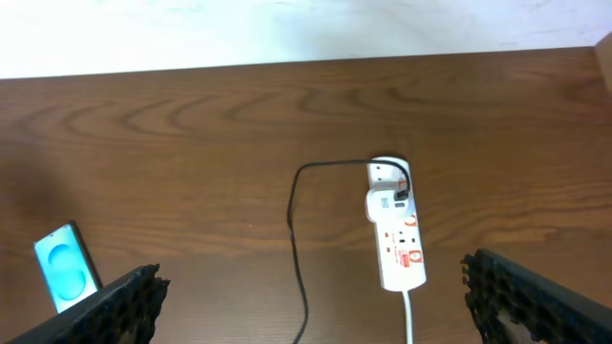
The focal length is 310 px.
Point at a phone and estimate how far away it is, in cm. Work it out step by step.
Location: (64, 259)
Opposite edges: (44, 276), (89, 257)
Size in pixels = sqrt((89 - 44)^2 + (276 - 257)^2) = 49 px
Physical size ≈ 7.5 cm
Depth = focal length * physical size / size in pixels = 310 * 7.5 / 49 = 47.4 cm
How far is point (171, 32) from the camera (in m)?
0.512
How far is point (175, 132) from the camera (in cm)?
56.7
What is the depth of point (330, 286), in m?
0.482
